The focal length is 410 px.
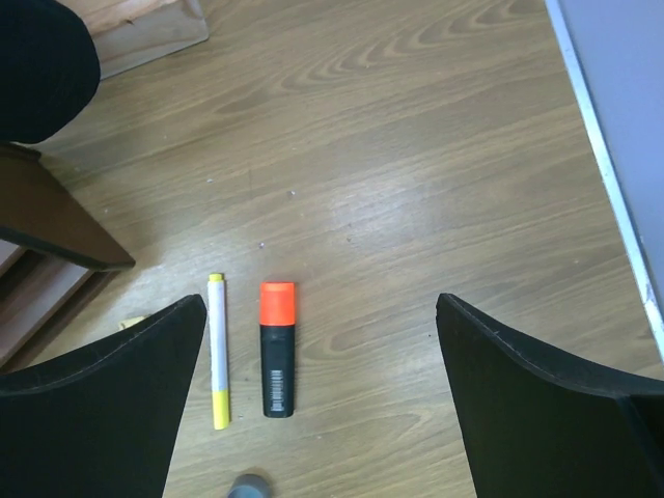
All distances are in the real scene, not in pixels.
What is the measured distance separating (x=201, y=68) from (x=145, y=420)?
31.0 centimetres

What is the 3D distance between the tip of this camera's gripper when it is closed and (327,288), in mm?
180

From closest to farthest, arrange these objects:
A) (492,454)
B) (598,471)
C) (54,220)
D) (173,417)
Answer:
(598,471) < (492,454) < (173,417) < (54,220)

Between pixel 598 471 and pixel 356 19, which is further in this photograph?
pixel 356 19

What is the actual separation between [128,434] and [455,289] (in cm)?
27.3

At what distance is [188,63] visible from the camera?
1.106 feet

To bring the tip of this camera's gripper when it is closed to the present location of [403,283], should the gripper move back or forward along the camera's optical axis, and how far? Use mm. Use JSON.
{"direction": "forward", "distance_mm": 178}

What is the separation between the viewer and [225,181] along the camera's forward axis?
33.3cm

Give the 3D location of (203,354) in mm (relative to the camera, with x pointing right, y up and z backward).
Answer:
(-106, -84, -330)

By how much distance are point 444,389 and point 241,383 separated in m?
0.16

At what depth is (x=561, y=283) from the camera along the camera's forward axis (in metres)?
0.32

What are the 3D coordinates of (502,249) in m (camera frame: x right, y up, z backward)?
(0.135, 0.001, -0.326)

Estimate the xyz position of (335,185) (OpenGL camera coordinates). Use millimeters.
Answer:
(1, 53, -331)

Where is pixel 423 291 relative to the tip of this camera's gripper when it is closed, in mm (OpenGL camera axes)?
(77, -12, -177)

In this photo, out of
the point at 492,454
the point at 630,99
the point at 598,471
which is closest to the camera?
the point at 598,471

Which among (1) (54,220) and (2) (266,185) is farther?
(2) (266,185)

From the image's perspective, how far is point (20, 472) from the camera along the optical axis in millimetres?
65

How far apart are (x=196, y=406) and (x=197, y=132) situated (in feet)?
0.73

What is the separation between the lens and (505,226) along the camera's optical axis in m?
0.33

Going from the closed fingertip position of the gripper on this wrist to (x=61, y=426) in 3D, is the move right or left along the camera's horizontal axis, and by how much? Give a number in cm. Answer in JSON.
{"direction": "left", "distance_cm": 4.4}

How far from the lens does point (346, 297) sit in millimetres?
328

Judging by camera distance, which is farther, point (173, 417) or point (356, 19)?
point (356, 19)

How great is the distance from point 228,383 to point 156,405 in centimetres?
23.0

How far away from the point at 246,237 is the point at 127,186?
0.11 m

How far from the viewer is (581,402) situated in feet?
0.20

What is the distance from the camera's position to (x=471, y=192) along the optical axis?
32.8 cm

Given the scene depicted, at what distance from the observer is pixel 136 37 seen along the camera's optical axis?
1.001ft
